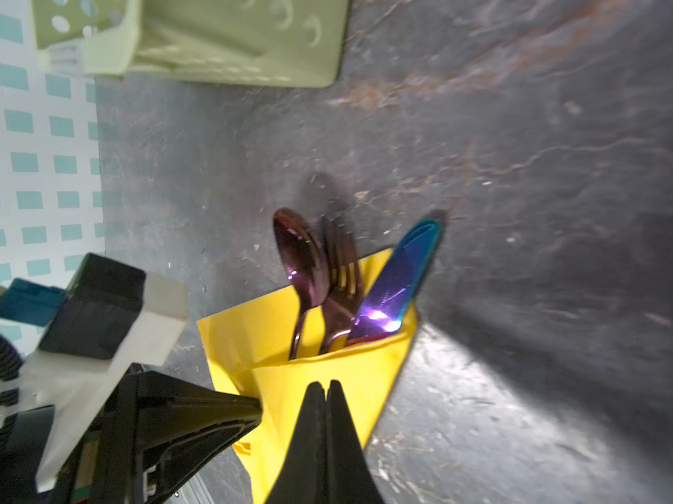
The utensils at (337, 279) appears at a camera distance of 0.14 metres.
The spot at (572, 275) appears at a camera distance of 0.09 metres.
The spot at (582, 469) appears at a camera distance of 0.09 metres.
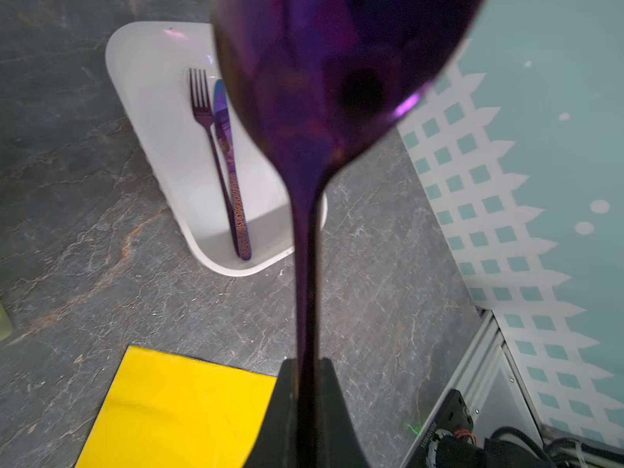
The yellow paper napkin at (178, 405) appears at a camera distance of 0.25 metres.
The fork at (204, 121) appears at a camera distance of 0.31 metres.
The spot at (344, 317) appears at a camera distance of 0.38 metres.
